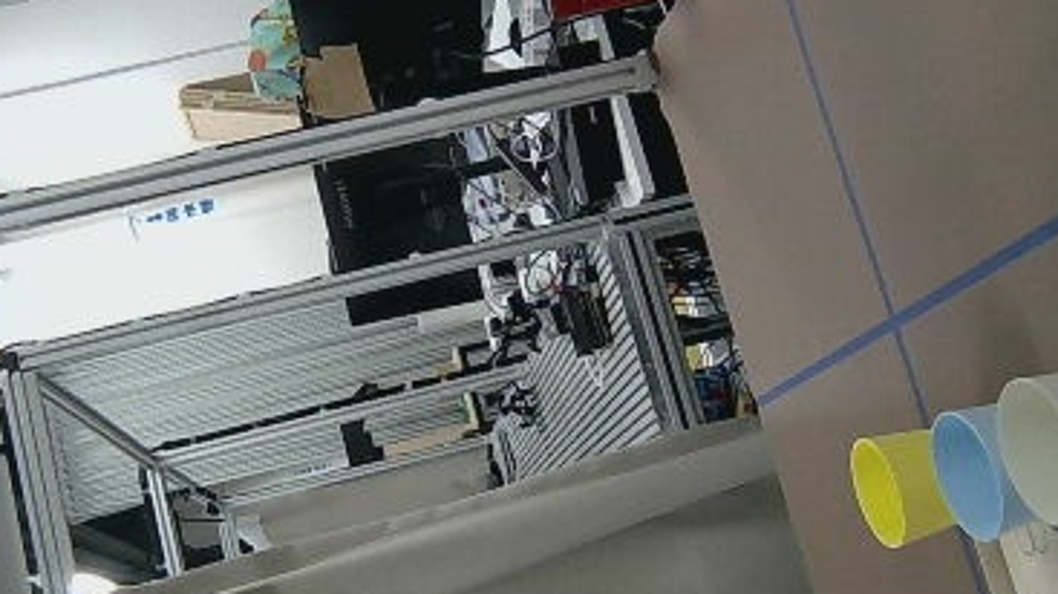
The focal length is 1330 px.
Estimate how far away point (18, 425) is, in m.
1.975
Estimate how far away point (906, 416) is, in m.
1.044
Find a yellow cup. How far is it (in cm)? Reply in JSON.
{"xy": [892, 468], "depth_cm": 87.4}
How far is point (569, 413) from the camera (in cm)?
277.2
